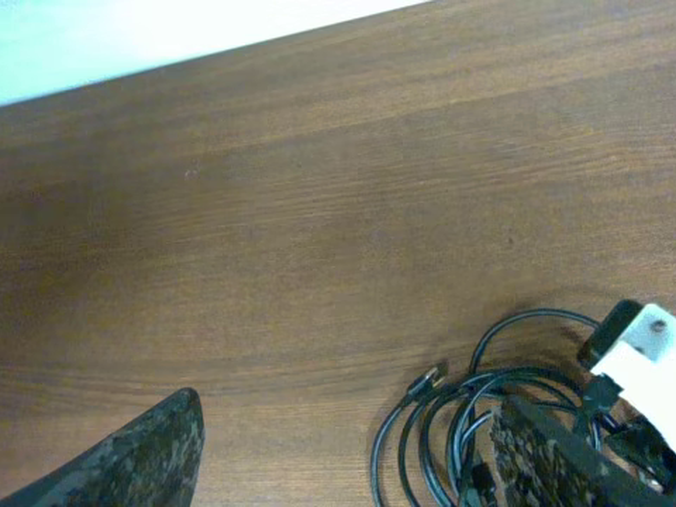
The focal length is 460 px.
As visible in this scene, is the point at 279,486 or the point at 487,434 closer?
the point at 487,434

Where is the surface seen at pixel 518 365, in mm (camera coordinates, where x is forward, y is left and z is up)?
(373, -151, -93)

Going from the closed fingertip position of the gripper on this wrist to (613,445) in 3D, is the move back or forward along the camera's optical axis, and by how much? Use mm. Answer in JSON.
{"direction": "forward", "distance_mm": 186}

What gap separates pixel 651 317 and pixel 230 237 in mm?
386

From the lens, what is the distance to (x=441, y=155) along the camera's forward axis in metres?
0.457

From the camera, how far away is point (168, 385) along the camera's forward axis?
1.498 feet

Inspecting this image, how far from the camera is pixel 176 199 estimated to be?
53.2cm

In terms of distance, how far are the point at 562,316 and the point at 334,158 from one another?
27.3 cm

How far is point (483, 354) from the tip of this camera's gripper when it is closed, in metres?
0.318

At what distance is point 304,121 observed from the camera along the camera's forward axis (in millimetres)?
518

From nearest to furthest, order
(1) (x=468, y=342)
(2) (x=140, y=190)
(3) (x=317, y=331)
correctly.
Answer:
(1) (x=468, y=342), (3) (x=317, y=331), (2) (x=140, y=190)

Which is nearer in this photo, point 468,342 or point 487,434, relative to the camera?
point 487,434

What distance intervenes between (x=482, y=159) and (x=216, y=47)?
371 millimetres

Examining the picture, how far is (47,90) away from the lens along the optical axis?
2.138 feet

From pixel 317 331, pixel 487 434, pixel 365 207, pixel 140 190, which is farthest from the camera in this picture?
pixel 140 190

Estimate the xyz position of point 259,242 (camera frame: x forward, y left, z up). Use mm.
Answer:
(482, 81, 11)

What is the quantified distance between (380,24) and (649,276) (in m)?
0.394

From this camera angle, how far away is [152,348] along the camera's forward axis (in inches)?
18.71

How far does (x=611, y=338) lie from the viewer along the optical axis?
23.3 centimetres

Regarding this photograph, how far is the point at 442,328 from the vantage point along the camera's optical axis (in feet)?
1.314

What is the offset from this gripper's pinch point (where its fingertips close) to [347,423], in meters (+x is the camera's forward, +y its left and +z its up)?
(0.302, -0.005, -0.114)

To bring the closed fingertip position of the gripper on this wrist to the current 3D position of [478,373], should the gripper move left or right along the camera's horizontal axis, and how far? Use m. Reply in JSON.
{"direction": "right", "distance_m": 0.115}

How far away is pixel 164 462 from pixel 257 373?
0.368 m

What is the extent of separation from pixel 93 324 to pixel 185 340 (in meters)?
0.118

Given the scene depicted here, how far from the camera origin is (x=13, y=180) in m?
0.617

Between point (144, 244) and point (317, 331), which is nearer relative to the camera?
point (317, 331)

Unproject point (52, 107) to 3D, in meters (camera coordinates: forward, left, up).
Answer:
(0.646, 0.393, 0.201)
